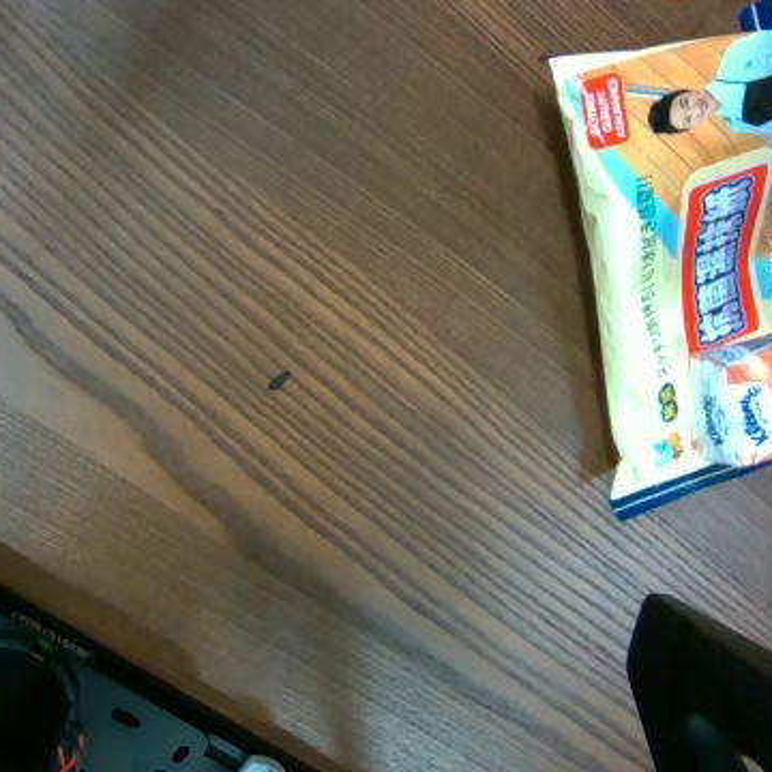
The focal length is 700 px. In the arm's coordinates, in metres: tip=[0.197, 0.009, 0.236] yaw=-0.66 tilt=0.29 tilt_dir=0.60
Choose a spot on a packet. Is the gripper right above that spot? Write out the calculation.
Packet: pixel (685, 114)
Where the gripper would land: (237, 363)
Gap right in the picture ≈ 0.185 m
Gap up in the picture ≈ 0.111 m
Picture right, in the arm's axes = (cos(yaw), sin(yaw)) = (cos(-0.66), sin(-0.66)) = (0.790, -0.613)
Picture up, in the arm's axes = (-sin(yaw), cos(yaw)) = (0.613, 0.790)
Move = gap right × picture right + gap up × picture up = 0.185 × (0.790, -0.613) + 0.111 × (0.613, 0.790) = (0.214, -0.026) m
Goal = tip + move = (0.197, 0.009) + (0.214, -0.026) = (0.411, -0.017) m
Length of the move = √(0.214² + (-0.026)²) = 0.216 m
Lined up (within 0.02 m)? 0.216 ≥ 0.02, so no
